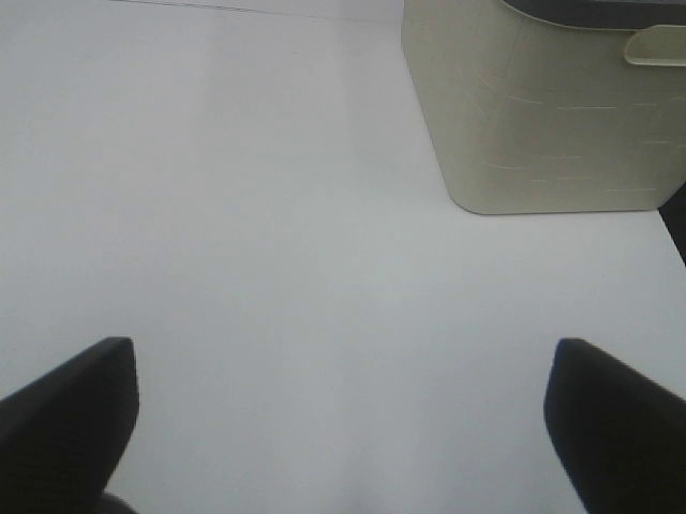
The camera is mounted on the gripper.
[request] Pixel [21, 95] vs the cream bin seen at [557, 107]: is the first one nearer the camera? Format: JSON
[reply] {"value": false}
